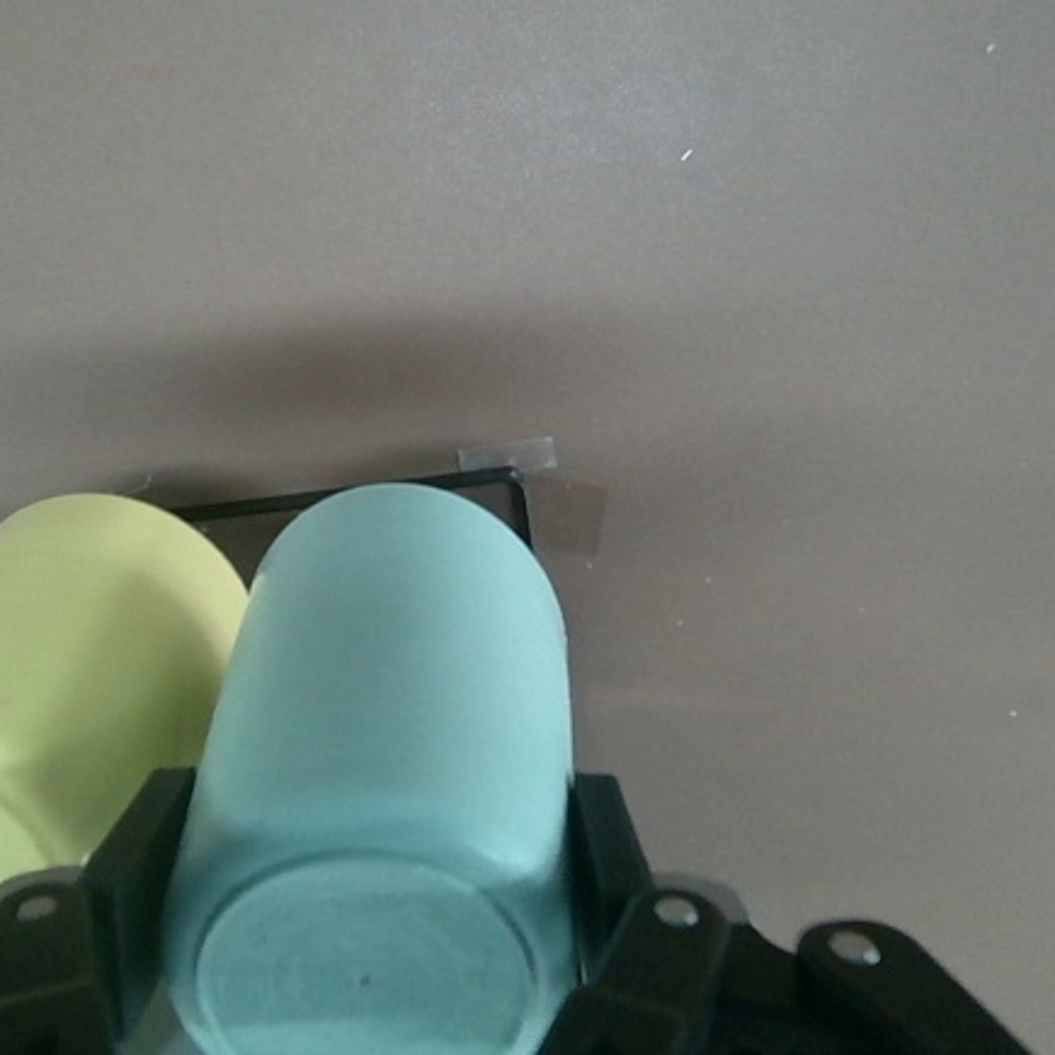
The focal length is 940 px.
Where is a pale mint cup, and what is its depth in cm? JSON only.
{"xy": [367, 903], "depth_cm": 11.9}
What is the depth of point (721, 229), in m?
0.281
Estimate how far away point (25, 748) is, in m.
0.155
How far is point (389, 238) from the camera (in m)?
0.283
